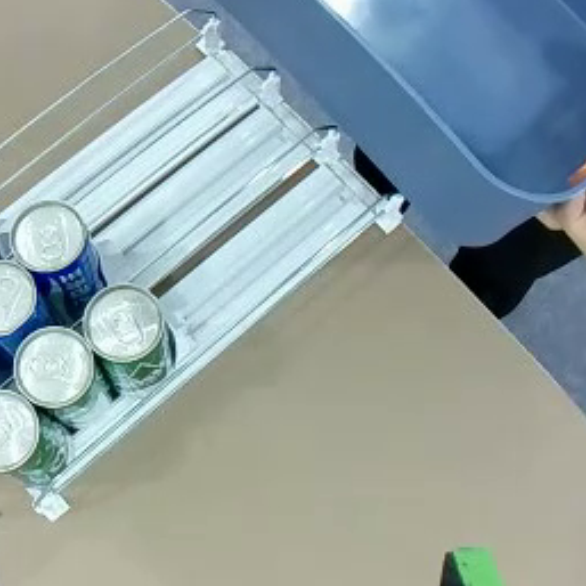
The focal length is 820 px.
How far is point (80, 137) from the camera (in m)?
0.702
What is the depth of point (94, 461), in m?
0.630
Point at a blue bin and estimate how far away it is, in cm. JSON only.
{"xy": [461, 1], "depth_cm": 48.0}
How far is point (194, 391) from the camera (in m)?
0.650
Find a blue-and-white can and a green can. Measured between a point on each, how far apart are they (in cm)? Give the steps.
Blue-and-white can: pixel (55, 247), depth: about 52.9 cm
Green can: pixel (126, 327), depth: about 51.6 cm
Gap across the image: about 7.1 cm
Depth gap = 52.9 - 51.6 = 1.3 cm
Total distance = sqrt(gap across the image^2 + depth gap^2) = sqrt(7.1^2 + 1.3^2) = 7.2 cm
